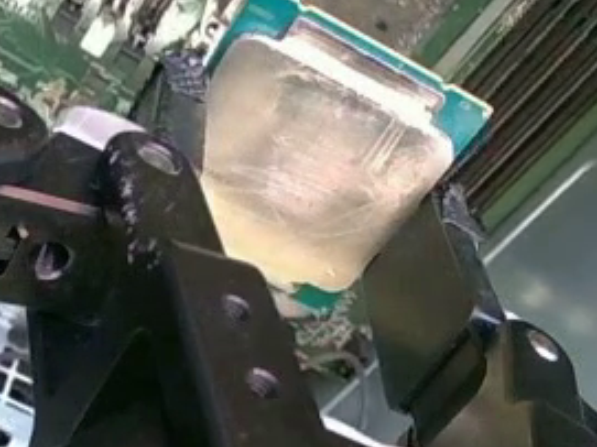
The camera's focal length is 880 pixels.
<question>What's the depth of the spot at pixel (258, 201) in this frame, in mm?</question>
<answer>150 millimeters</answer>
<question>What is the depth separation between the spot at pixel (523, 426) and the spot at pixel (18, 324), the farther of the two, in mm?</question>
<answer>242 millimeters</answer>
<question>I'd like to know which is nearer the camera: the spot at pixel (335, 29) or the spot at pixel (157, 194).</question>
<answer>the spot at pixel (157, 194)</answer>
